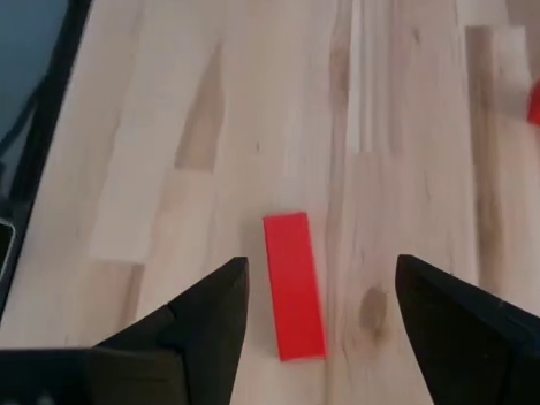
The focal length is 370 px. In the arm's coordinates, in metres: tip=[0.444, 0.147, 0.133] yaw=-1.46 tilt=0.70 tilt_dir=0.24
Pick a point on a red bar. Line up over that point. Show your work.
Red bar: at (294, 284)
Going straight down, the gripper lands at: (330, 304)
Gap right in the picture ~ -0.022 m
Gap up in the picture ~ 0.011 m
Picture right, in the arm's axes = (cos(yaw), sin(yaw)) = (cos(-1.46), sin(-1.46)) = (0.111, -0.994)
Picture up, in the arm's axes = (-sin(yaw), cos(yaw)) = (0.994, 0.111)
Move = gap right * picture right + gap up * picture up = -0.022 * (0.111, -0.994) + 0.011 * (0.994, 0.111) = (0.008, 0.023) m
Goal = tip + move = (0.444, 0.147) + (0.008, 0.023) = (0.452, 0.170) m
Distance to move = sqrt(0.008**2 + 0.023**2) = 0.024 m
Lined up to begin with (within 0.02 m)? 0.024 >= 0.02, so no
